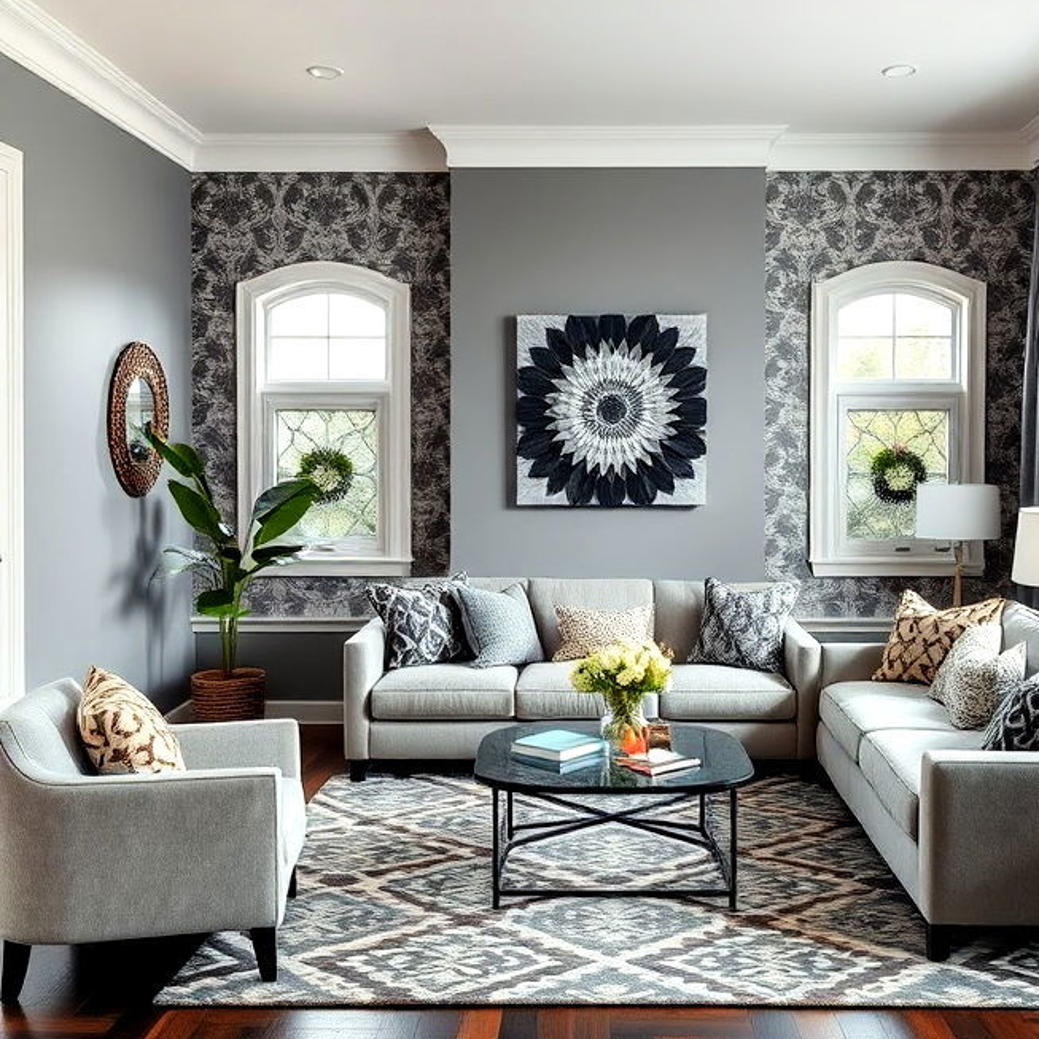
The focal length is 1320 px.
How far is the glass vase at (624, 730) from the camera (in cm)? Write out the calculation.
Edge pixels: (642, 699), (642, 754)
Actual span ≈ 17.6 cm
Span in pixels = 754 - 699 = 55 px
Depth = focal length · actual span / span in pixels = 1320 · 17.6 / 55 = 422.4 cm
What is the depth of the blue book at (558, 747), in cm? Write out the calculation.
Edge pixels: (511, 747), (603, 747)
Actual span ≈ 29.3 cm
Span in pixels = 603 - 511 = 92 px
Depth = focal length · actual span / span in pixels = 1320 · 29.3 / 92 = 420.4 cm
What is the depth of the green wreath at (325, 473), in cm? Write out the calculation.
Edge pixels: (296, 476), (354, 476)
Actual span ≈ 30.2 cm
Span in pixels = 354 - 296 = 58 px
Depth = focal length · actual span / span in pixels = 1320 · 30.2 / 58 = 687.3 cm
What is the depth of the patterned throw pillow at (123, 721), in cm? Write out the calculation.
Edge pixels: (77, 732), (175, 733)
Actual span ≈ 25.7 cm
Span in pixels = √((175 - 77)² + (733 - 732)²) = 98 px
Depth = focal length · actual span / span in pixels = 1320 · 25.7 / 98 = 346.2 cm
